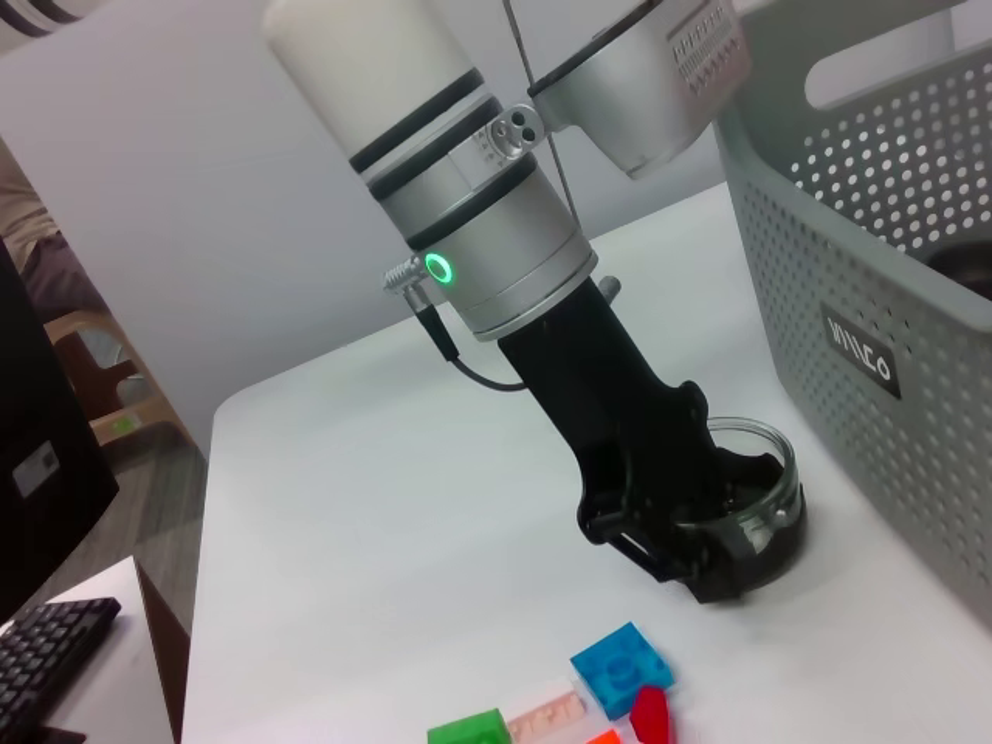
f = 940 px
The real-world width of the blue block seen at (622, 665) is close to 3.1 cm.
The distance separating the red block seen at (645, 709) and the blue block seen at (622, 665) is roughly 2.7 cm.
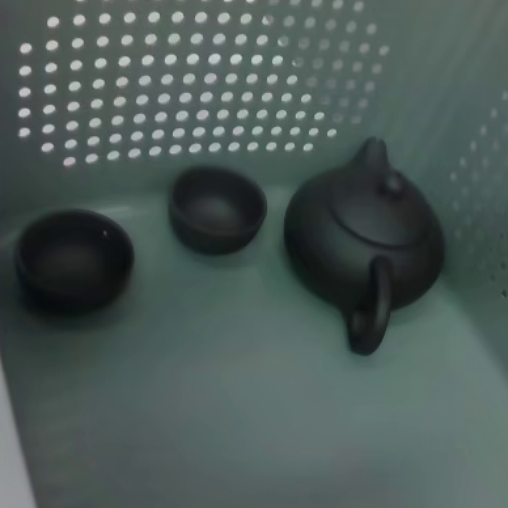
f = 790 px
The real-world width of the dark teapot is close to 7.6 cm.
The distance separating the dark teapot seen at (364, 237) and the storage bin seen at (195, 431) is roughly 12.4 cm.
